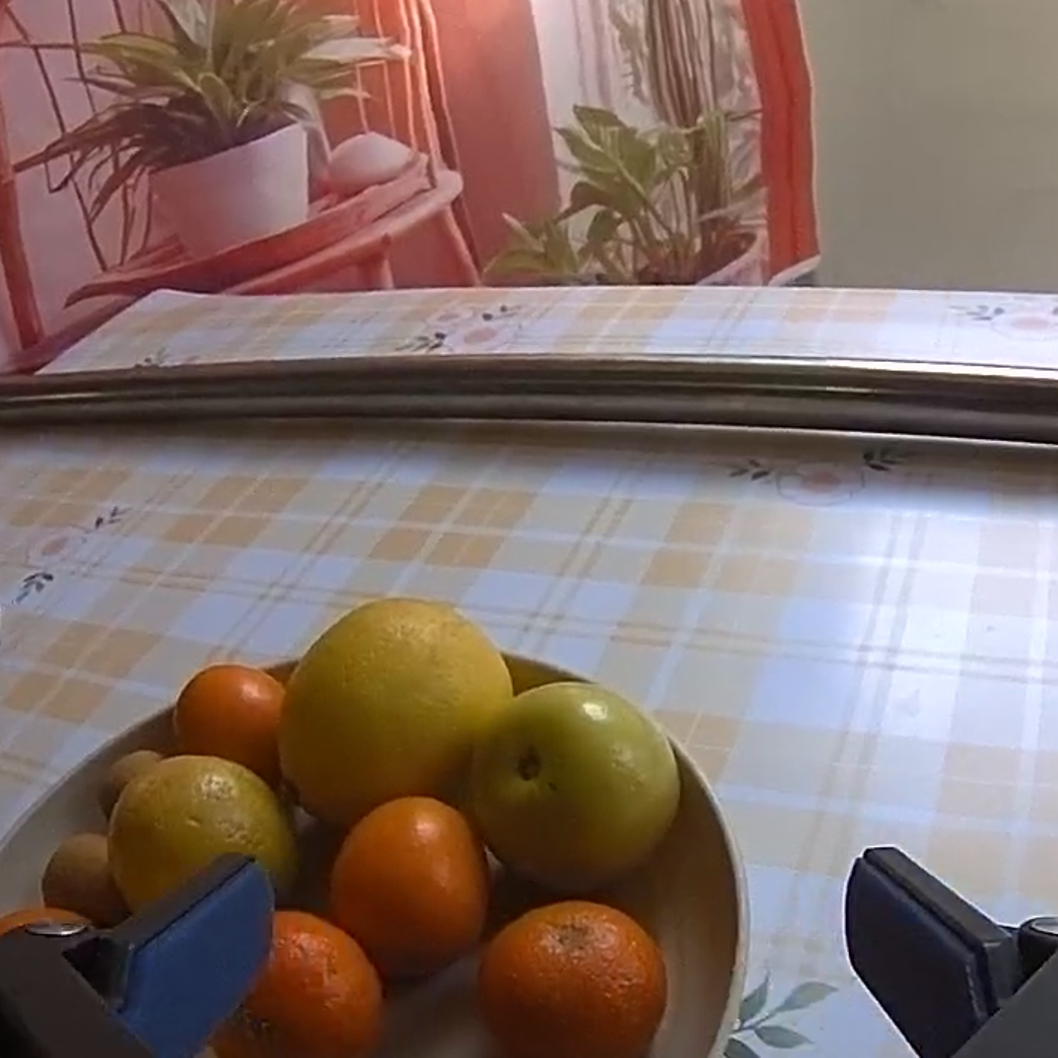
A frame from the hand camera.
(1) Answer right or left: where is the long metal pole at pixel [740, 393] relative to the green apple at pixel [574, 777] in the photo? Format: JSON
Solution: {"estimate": "right"}
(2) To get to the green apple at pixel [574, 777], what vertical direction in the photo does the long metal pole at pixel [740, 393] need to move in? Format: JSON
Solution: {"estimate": "down"}
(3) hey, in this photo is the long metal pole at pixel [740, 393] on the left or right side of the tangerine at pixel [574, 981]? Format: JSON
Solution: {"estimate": "right"}
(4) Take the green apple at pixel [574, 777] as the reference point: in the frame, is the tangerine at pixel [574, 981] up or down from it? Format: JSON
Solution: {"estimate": "down"}
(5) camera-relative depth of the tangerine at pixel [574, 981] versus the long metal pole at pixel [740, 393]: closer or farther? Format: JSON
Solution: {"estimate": "closer"}
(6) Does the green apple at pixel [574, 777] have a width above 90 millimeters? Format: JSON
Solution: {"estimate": false}
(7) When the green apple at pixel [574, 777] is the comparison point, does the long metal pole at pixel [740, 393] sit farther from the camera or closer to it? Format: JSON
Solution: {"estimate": "farther"}
